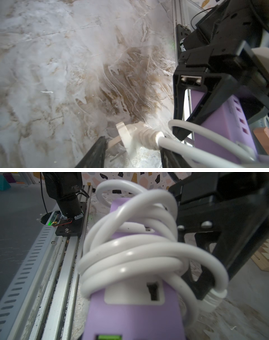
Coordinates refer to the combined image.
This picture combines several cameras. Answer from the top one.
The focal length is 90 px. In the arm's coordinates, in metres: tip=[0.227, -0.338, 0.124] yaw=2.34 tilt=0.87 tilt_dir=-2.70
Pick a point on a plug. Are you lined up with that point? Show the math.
Plug: pixel (131, 135)
Spot straight below the gripper: (133, 140)
Offset right in the image ≈ -0.002 m
Offset up in the image ≈ 0.005 m
Image right, in the arm's axes = (cos(yaw), sin(yaw)) = (cos(2.34), sin(2.34)) = (-0.696, 0.718)
Image up, in the arm's axes = (-sin(yaw), cos(yaw)) = (-0.718, -0.696)
Move = offset right * image right + offset up * image up = -0.002 * (-0.696, 0.718) + 0.005 * (-0.718, -0.696) = (-0.002, -0.005) m
New position = tip + move = (0.227, -0.338) + (-0.002, -0.005) = (0.225, -0.343) m
Distance to move = sqrt((-0.002)^2 + (-0.005)^2) = 0.005 m
Lined up (within 0.02 m)? 0.005 < 0.02, so yes
